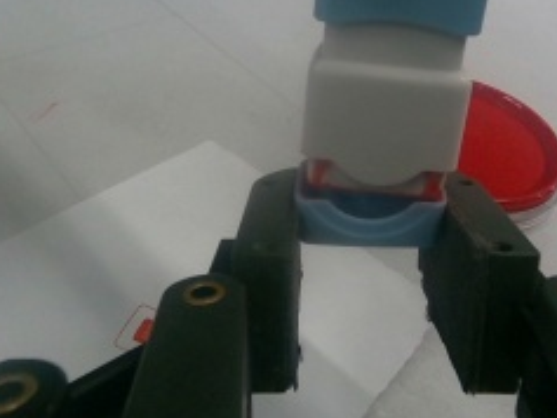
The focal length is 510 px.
Q: what depth is the spot at pixel [170, 1] at
Roughly is fine.
A: ~26 centimetres.
Q: Compared with the spot at pixel [433, 238], is the spot at pixel [81, 160] closer to the camera? True or false?
A: False.
Q: From the camera's point of view, which is nearer: the spot at pixel [297, 139] or the spot at pixel [421, 135]?
A: The spot at pixel [421, 135].
